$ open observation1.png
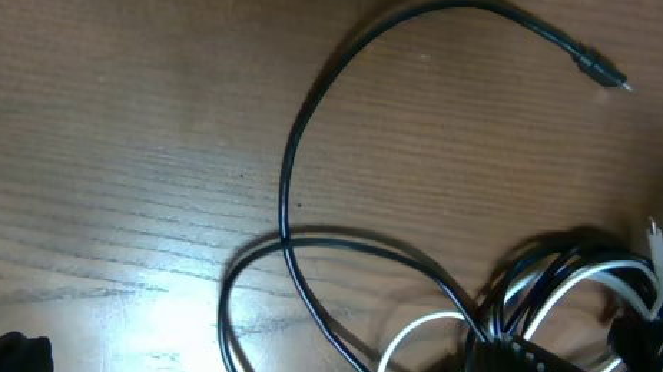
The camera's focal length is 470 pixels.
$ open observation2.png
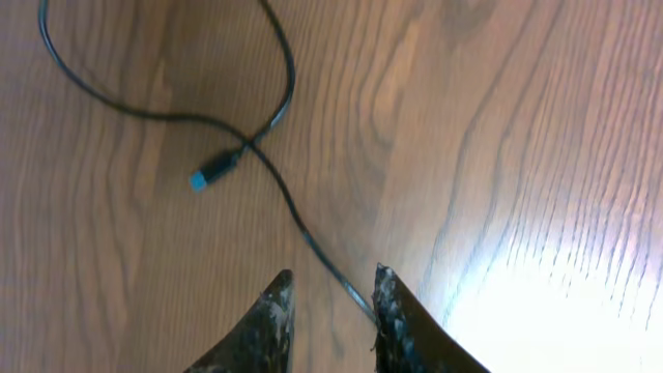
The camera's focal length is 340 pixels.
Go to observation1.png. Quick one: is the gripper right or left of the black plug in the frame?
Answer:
Left
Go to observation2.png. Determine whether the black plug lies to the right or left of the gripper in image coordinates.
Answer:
Left
